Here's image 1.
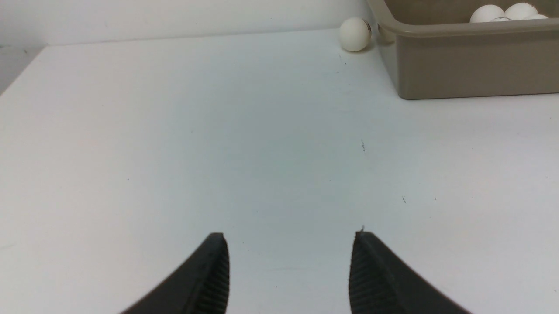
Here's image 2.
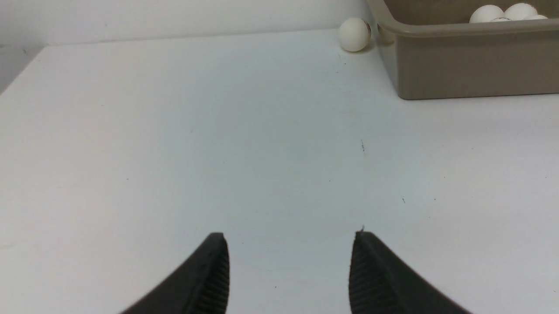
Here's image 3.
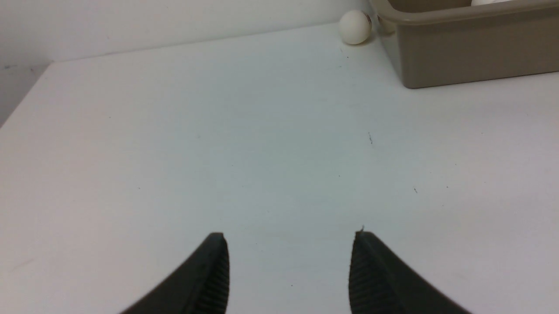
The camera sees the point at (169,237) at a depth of 31.0 cm.
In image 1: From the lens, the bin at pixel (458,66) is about 37.8 cm away.
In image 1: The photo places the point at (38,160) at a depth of 38.1 cm.
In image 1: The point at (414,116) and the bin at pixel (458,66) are 6.2 cm apart.
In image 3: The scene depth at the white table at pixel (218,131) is 40.9 cm.
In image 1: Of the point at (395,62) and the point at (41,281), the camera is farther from the point at (395,62).
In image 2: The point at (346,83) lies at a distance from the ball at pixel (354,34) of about 7.9 cm.
